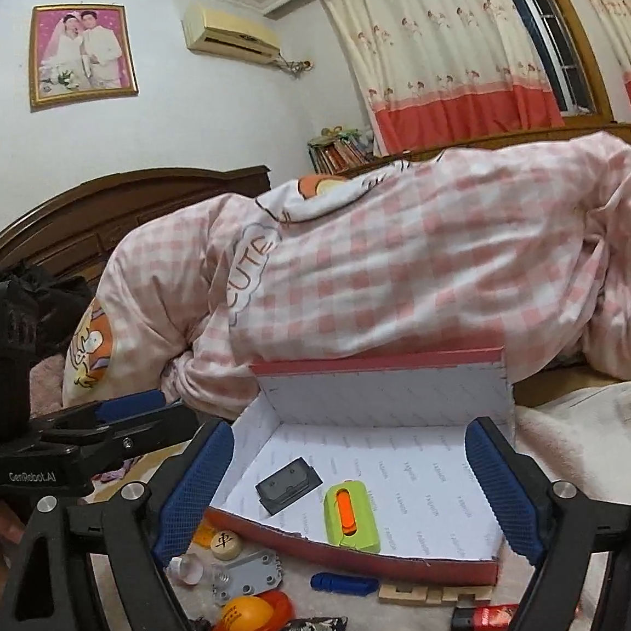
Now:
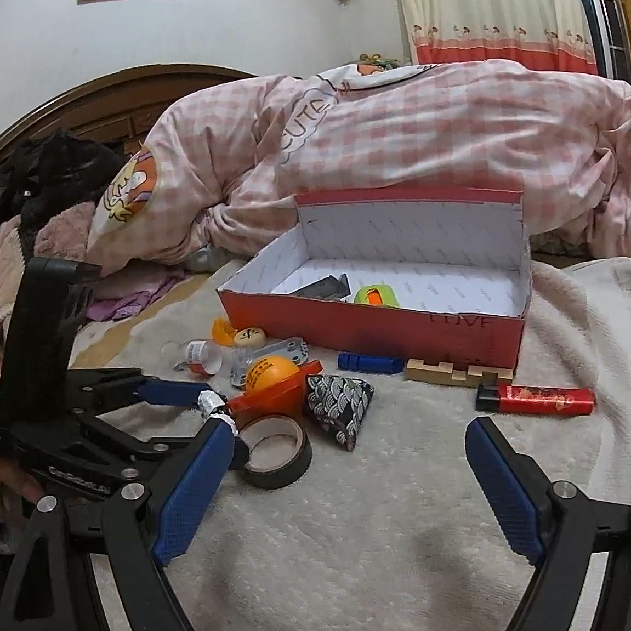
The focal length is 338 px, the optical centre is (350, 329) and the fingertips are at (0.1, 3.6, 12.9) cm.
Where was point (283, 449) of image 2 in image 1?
out of view
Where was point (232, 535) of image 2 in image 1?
out of view
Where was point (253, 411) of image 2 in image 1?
out of view
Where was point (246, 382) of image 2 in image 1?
[223, 621]
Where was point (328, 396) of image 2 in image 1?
out of view
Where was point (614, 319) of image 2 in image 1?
[615, 471]
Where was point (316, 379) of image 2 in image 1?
out of view
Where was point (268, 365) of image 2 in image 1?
[238, 616]
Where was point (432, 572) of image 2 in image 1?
out of view
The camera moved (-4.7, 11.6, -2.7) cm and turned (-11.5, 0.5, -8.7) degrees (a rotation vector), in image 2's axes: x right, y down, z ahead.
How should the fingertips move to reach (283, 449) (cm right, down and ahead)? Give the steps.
Match in image 1: out of view, so can't triangulate
Depth ≈ 20.3 cm
Right of the camera ≈ -4.3 cm
Down from the camera ≈ 7.7 cm
Offset = (right, down, depth) - fingertips = (-4.3, 7.7, 20.3) - (0.1, 3.6, 12.9) = (-4.4, 4.1, 7.4) cm
Between the fingers? no
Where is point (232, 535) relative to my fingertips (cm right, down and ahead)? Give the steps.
Match in image 1: out of view, so can't triangulate
Depth ≈ 15.0 cm
Right of the camera ≈ -6.4 cm
Down from the camera ≈ 11.2 cm
Offset = (right, down, depth) - fingertips = (-6.4, 11.2, 15.0) - (0.1, 3.6, 12.9) = (-6.5, 7.6, 2.1) cm
Between the fingers? no
